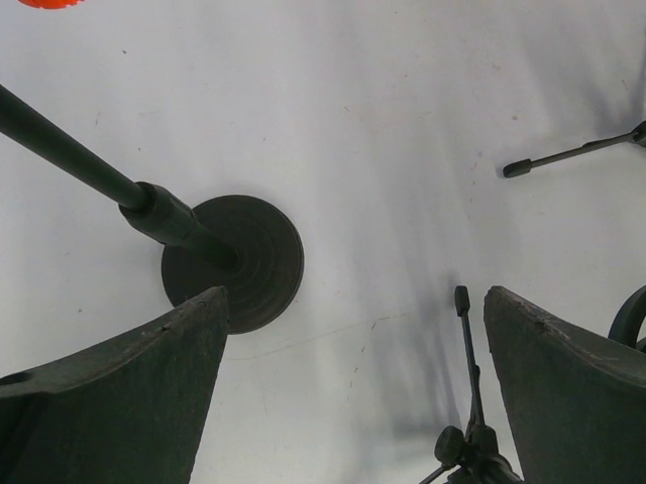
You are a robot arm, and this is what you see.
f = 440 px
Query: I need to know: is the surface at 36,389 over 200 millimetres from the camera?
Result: No.
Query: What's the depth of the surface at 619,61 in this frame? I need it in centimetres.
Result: 36.3 centimetres.
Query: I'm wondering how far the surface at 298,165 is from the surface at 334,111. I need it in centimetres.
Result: 5.9 centimetres.
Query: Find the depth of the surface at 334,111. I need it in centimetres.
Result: 37.9 centimetres.
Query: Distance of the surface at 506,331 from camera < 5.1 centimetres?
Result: No.
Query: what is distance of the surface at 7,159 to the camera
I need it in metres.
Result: 0.399 metres.
